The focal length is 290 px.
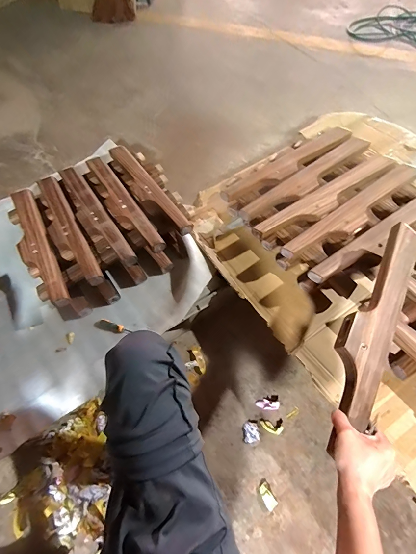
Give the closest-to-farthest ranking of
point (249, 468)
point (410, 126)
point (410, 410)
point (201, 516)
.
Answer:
point (201, 516)
point (410, 410)
point (249, 468)
point (410, 126)

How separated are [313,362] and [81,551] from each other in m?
0.74

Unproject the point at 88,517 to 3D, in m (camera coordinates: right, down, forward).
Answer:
(-0.301, 0.606, 0.724)

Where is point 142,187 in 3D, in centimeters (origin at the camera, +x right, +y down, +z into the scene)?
(-23.0, -31.4, 100.1)

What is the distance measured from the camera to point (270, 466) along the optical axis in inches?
30.59

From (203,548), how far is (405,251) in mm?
691

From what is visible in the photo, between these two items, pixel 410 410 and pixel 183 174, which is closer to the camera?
pixel 410 410

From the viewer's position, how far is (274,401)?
0.86 metres

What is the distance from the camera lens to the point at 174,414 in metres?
0.43

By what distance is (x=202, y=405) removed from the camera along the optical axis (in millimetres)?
973

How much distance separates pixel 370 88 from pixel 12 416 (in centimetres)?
247.5

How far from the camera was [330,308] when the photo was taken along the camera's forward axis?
0.84 m

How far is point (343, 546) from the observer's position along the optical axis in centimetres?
37.8

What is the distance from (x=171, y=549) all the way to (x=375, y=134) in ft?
5.12

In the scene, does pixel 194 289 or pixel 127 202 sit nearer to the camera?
pixel 194 289

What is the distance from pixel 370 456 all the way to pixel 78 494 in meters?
0.72

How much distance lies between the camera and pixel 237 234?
3.334 ft

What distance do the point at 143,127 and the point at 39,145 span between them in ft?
2.08

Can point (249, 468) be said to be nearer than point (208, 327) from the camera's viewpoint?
Yes

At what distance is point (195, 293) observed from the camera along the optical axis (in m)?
0.86

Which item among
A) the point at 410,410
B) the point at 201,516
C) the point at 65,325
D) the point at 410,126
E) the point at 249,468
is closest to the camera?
the point at 201,516

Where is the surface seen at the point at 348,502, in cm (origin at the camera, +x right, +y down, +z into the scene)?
(19.6, 31.4, 40.0)

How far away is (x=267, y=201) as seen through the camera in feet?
3.06
